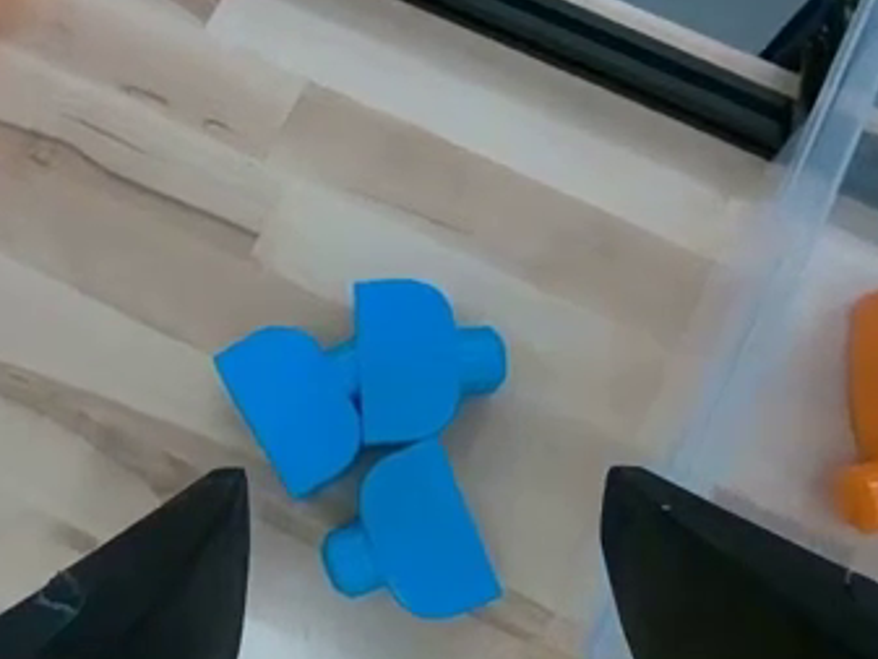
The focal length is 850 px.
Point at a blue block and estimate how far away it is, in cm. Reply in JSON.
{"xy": [412, 550], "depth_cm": 31.5}
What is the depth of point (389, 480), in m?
0.320
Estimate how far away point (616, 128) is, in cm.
37.4
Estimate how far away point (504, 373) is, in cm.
33.4
